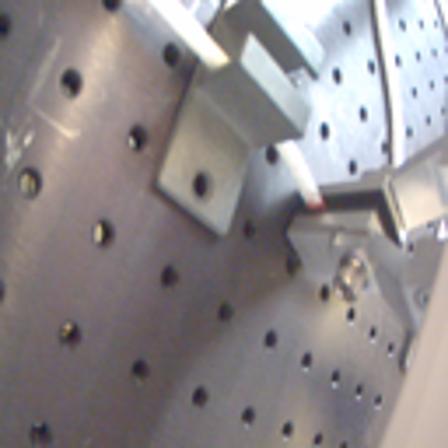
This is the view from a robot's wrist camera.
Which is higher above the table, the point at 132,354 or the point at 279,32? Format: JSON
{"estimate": "point at 279,32"}
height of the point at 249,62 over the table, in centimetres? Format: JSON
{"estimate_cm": 2.8}
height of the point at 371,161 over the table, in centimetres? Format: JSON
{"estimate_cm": 0.0}
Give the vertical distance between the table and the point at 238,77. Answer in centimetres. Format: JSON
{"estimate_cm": 2.3}
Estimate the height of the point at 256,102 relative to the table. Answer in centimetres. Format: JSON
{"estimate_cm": 2.1}
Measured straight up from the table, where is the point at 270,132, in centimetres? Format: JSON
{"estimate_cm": 1.7}
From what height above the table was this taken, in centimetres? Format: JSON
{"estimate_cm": 10.4}
